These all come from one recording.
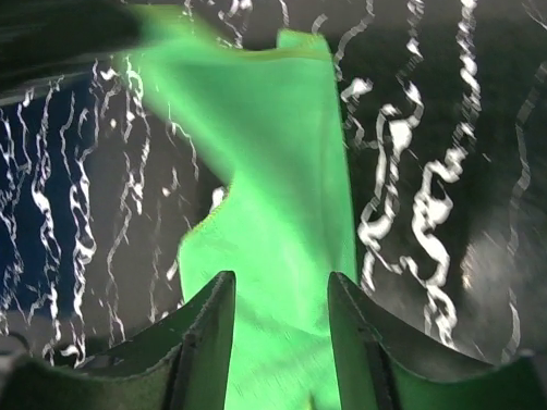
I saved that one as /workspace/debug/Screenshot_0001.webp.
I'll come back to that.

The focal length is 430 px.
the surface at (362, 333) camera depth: 3.5 inches
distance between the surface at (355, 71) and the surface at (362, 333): 10.8 inches
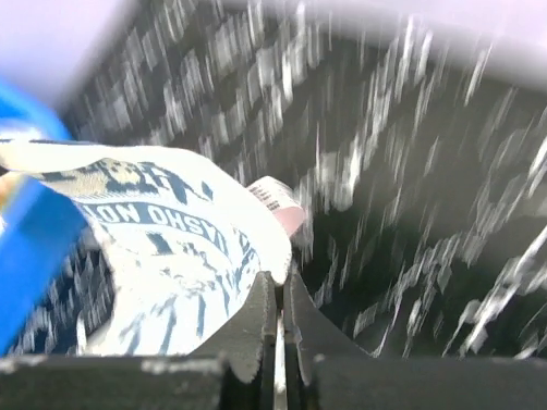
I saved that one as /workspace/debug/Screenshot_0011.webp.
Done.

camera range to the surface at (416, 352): 15.5 inches
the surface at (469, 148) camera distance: 17.7 inches
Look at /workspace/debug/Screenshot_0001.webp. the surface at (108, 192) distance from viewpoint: 16.5 inches
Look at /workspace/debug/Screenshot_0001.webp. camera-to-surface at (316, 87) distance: 12.1 inches
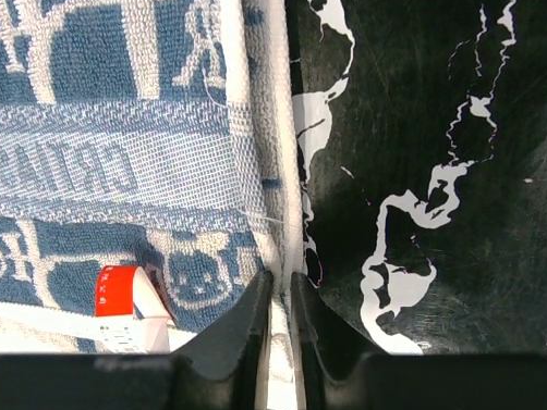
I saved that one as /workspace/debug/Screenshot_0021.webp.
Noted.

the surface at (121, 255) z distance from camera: 6.4 inches
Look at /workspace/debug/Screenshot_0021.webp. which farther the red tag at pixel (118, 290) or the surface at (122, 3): The red tag at pixel (118, 290)
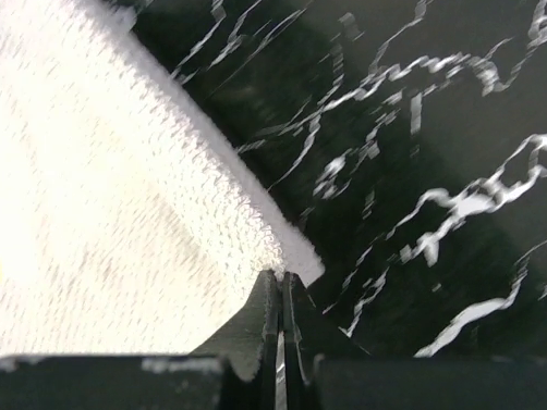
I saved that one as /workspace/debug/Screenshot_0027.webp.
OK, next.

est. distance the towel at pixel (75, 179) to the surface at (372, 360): 8.7 inches
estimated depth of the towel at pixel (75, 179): 8.8 inches
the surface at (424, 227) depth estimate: 7.7 inches
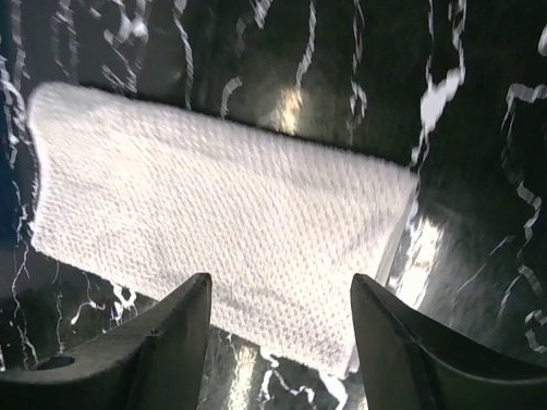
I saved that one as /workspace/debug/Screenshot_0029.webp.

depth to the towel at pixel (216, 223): 10.1 inches
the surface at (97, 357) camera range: 3.1 inches
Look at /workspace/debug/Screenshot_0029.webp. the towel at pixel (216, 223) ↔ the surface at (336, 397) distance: 5.4 inches
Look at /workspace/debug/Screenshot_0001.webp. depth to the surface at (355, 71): 12.9 inches
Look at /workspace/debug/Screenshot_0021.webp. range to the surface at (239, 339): 3.5 inches
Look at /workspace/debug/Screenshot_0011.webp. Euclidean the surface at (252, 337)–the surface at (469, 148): 16.8 inches
